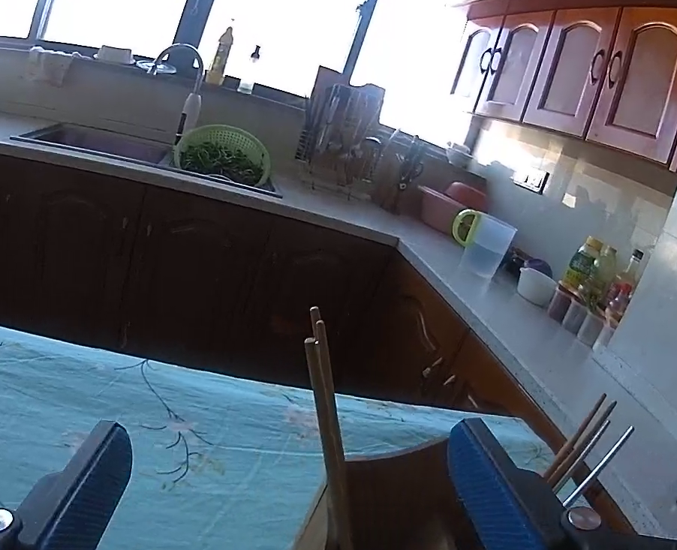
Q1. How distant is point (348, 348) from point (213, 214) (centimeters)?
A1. 58.7

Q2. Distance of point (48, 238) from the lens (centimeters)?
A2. 109.4

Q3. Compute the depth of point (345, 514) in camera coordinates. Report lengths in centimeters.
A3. 20.0

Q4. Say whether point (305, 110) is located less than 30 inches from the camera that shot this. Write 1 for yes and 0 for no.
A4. 0

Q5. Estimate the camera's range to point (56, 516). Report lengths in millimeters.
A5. 66

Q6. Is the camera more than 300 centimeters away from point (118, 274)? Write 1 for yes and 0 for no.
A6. 0

